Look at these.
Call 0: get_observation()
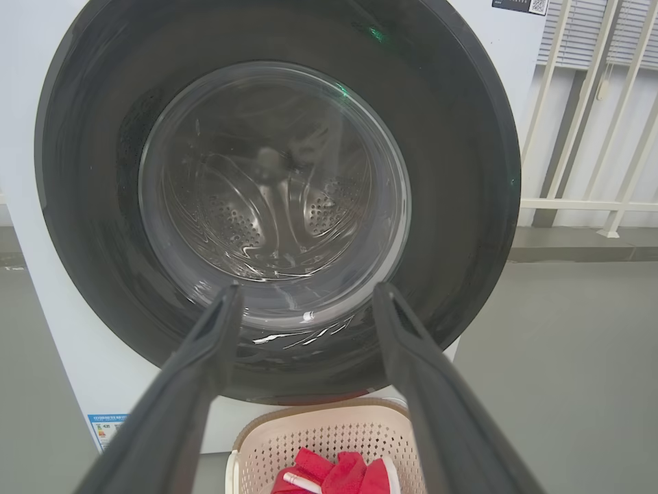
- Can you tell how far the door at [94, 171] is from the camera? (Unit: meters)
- Its depth is about 0.312m.
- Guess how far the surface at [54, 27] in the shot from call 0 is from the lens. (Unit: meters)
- Its depth is about 0.272m.
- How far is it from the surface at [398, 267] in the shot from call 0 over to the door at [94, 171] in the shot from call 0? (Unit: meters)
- Around 0.342m.
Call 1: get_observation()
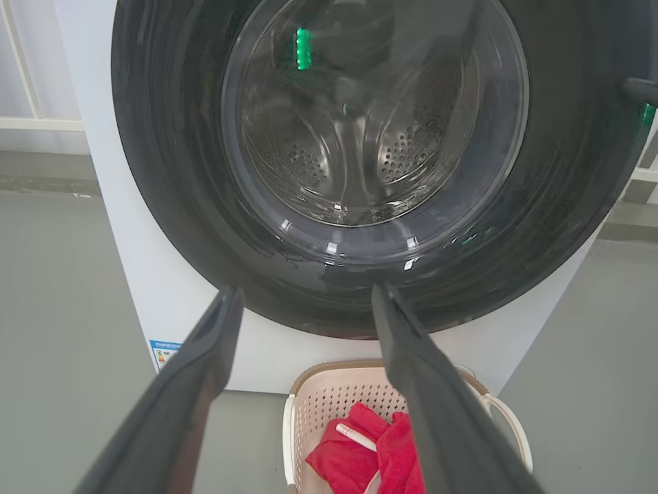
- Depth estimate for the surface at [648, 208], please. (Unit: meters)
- About 1.352m from the camera.
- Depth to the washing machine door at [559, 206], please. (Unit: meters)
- About 0.336m from the camera.
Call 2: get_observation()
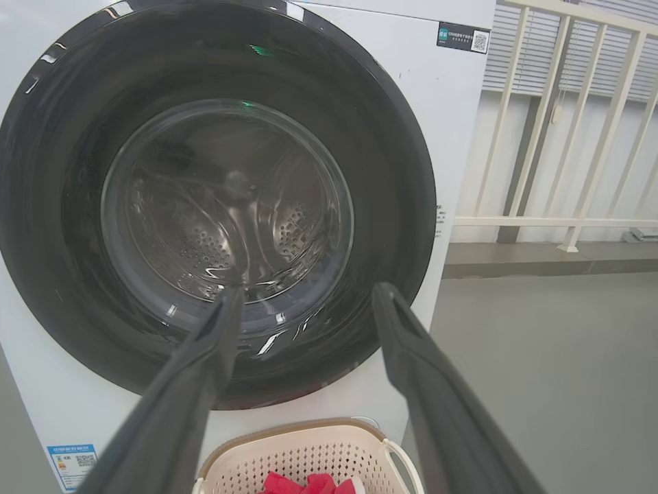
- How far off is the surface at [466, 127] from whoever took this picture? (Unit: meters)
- The surface at [466, 127] sits about 0.417m away.
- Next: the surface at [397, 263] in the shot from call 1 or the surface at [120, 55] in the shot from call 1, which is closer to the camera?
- I'd say the surface at [120, 55] in the shot from call 1.
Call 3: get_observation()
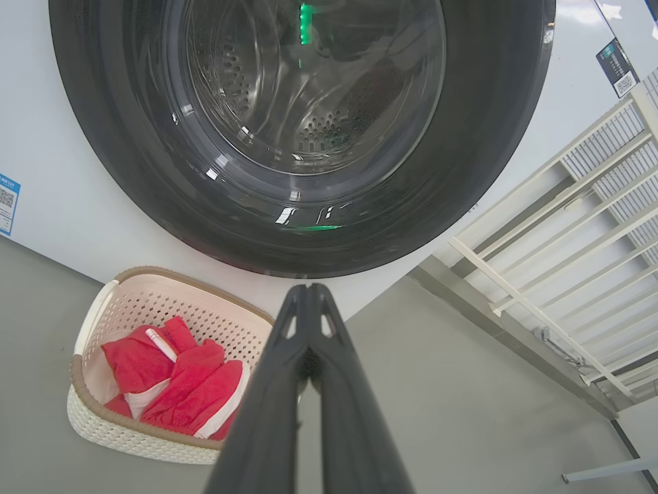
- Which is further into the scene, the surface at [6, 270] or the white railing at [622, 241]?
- That's the white railing at [622, 241].
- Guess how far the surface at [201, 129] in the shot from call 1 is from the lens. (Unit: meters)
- About 0.315m.
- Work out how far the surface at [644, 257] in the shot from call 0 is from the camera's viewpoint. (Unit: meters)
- Roughly 1.420m.
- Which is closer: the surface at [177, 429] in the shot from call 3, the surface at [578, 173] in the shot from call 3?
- The surface at [177, 429] in the shot from call 3 is the nearer one.
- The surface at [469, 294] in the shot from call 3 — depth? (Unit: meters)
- Estimated at 1.673m.
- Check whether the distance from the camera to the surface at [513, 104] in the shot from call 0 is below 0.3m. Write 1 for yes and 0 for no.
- 0
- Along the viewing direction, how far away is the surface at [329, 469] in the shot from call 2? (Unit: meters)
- 0.552m, roughly.
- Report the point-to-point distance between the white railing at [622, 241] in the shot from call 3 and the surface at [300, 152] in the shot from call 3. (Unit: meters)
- About 1.714m apart.
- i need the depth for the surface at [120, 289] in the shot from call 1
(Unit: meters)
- Approximately 0.750m.
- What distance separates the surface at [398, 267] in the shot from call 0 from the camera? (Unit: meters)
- I'd say 0.404m.
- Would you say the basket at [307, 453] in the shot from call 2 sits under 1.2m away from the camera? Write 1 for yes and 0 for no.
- 1
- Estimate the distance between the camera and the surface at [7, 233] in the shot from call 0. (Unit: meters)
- The camera is 1.003m from the surface at [7, 233] in the shot from call 0.
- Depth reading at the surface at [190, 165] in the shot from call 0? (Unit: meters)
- 0.371m, roughly.
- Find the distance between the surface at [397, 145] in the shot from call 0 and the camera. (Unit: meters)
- Somewhere near 0.348m.
